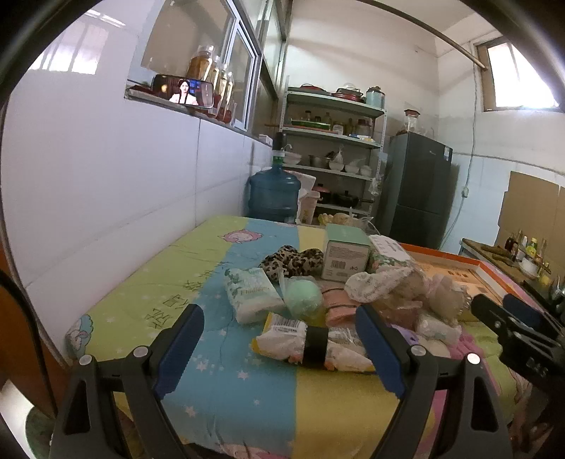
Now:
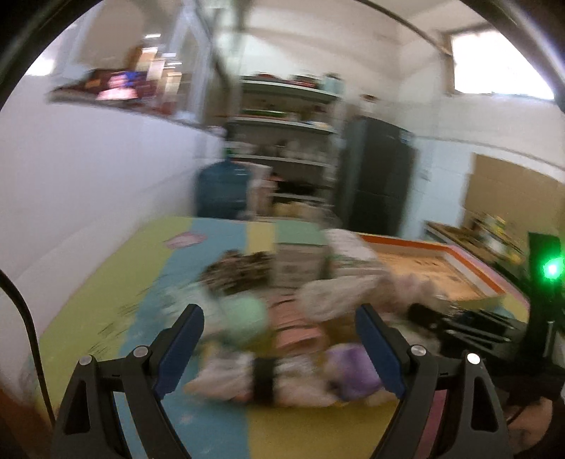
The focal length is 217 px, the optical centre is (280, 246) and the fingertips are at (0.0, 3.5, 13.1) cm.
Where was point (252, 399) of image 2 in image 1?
[302, 360]
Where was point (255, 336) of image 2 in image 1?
[310, 310]
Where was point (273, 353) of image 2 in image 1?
[323, 325]
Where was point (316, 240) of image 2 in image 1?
[361, 241]
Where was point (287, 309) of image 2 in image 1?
[335, 295]
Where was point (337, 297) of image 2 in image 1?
[377, 282]
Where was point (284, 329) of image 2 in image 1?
[334, 307]
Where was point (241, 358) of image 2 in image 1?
[298, 324]
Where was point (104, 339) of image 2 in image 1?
[168, 308]
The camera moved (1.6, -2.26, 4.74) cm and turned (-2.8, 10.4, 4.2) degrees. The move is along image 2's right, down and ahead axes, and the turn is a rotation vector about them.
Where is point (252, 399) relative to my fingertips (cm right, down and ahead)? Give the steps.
In image 1: (302, 360)
Lens distortion: too large to triangulate
Depth ≈ 12.9 cm
Right of the camera ≈ -2.1 cm
Down from the camera ≈ 11.2 cm
From the fingertips = (right, down, depth) − fingertips = (-2.1, 11.2, 12.9) − (0.0, 3.5, 13.1) = (-2.1, 7.7, -0.2) cm
Between the fingers? no
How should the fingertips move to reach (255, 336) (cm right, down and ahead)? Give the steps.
In image 1: (310, 310)
Lens distortion: too large to triangulate
Depth ≈ 17.4 cm
Right of the camera ≈ -2.1 cm
Down from the camera ≈ 7.7 cm
From the fingertips = (right, down, depth) − fingertips = (-2.1, 7.7, 17.4) − (0.0, 3.5, 13.1) = (-2.1, 4.2, 4.3) cm
Between the fingers? no
